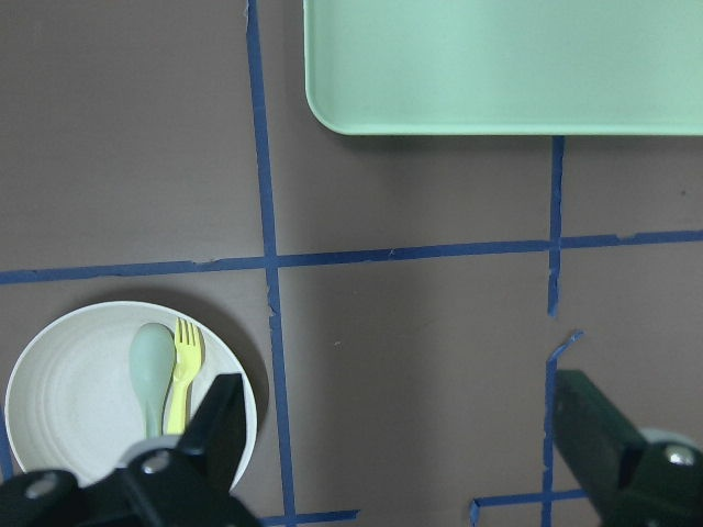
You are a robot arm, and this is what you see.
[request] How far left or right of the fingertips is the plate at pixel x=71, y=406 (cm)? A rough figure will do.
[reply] It's 26 cm left.
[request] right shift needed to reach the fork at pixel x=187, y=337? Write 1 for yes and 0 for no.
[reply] 0
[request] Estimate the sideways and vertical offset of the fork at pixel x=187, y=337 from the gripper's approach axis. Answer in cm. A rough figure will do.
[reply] Shift 16 cm left and 8 cm down.
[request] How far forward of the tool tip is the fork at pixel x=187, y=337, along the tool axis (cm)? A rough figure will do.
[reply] Looks like 24 cm.
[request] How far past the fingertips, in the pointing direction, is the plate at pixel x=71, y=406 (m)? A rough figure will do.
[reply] I'd say 0.25 m.
